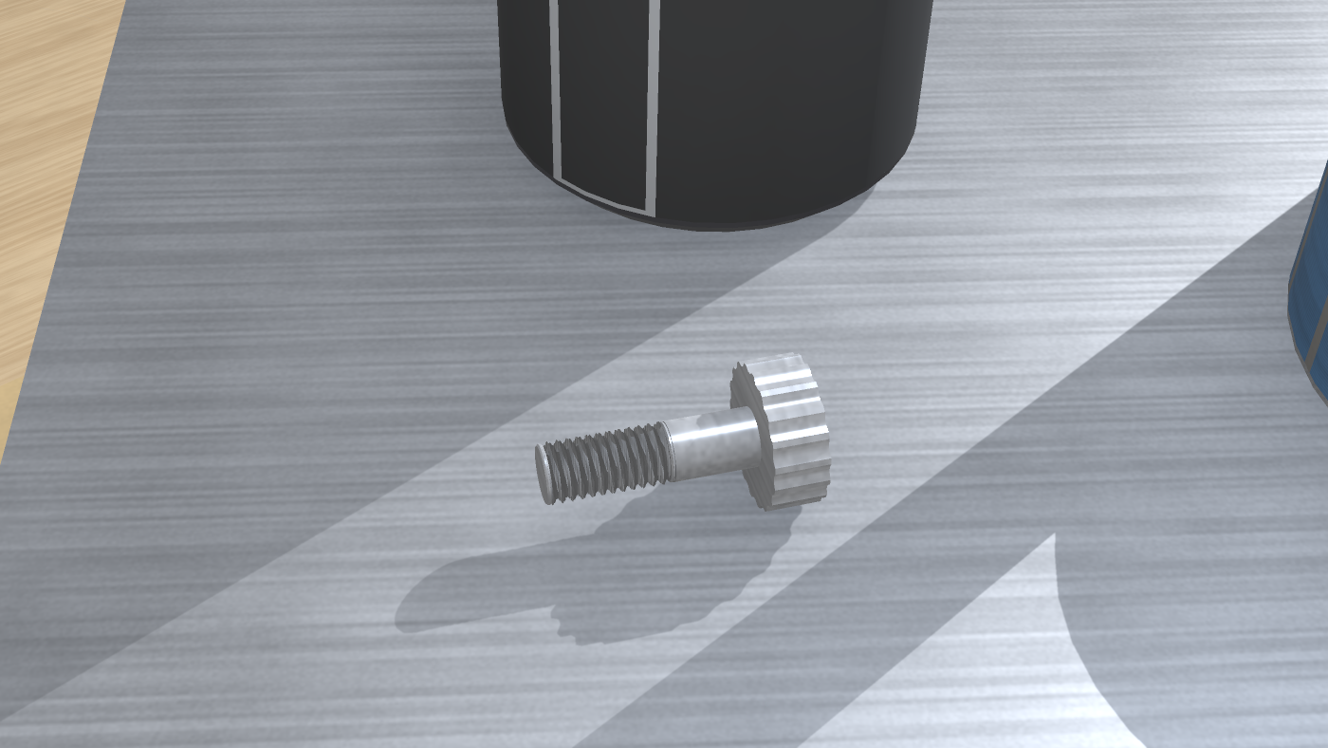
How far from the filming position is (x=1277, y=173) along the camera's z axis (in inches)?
11.67

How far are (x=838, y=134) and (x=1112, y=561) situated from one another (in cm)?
7.4

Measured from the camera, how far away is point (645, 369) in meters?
0.261

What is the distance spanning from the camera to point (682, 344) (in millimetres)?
265

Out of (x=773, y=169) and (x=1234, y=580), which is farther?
(x=773, y=169)

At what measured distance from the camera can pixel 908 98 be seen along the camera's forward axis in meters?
0.282

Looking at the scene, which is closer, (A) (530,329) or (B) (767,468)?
(B) (767,468)

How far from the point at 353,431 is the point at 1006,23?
5.62 inches

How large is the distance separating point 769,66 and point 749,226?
28 millimetres

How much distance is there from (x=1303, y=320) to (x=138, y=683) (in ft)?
0.521

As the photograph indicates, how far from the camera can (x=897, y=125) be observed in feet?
0.926

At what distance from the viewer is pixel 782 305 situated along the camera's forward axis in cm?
27.1

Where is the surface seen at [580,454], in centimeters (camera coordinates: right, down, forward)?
(-1.0, 1.0, 23.1)

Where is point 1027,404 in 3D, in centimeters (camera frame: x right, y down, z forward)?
(5.0, 0.4, 25.7)

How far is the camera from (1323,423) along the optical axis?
25.6 cm

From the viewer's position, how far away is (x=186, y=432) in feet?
0.820

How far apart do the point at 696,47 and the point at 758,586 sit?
0.074 metres

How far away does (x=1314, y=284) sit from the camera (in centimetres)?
25.3

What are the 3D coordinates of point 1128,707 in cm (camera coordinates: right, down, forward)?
(5.4, 3.9, 22.1)
